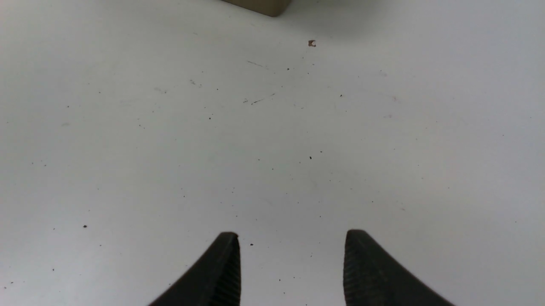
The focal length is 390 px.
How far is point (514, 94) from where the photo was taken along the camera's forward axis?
37.6 centimetres

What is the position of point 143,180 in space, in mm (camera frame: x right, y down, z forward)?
(-109, 17, 307)

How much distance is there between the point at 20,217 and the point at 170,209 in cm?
10.8

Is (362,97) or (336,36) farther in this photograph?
(336,36)

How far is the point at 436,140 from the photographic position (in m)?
0.34

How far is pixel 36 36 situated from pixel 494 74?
45.9 centimetres

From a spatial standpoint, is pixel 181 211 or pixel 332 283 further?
pixel 181 211

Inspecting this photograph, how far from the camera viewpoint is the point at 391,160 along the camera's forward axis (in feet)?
1.08

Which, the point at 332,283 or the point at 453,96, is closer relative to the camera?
the point at 332,283

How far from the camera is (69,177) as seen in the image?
305 mm

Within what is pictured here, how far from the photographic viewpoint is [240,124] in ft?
1.12

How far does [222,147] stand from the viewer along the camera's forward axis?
327 millimetres

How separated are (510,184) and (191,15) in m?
0.35

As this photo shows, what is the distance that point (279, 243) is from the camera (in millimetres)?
285

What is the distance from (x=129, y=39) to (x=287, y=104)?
6.92 inches

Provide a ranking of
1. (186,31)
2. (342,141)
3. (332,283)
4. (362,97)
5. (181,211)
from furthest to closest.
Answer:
(186,31) > (362,97) > (342,141) > (181,211) > (332,283)

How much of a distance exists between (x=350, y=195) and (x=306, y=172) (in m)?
0.04

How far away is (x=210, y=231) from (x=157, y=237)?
3.8 cm

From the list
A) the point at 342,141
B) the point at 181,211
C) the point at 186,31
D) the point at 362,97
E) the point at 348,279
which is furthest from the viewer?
the point at 186,31

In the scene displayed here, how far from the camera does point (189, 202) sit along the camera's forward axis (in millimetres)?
298

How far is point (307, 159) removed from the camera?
1.064 feet

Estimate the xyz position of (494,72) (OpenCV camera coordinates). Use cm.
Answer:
(21.5, -8.9, 39.1)

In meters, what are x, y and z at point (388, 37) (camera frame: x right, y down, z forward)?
(0.114, -0.130, 0.411)
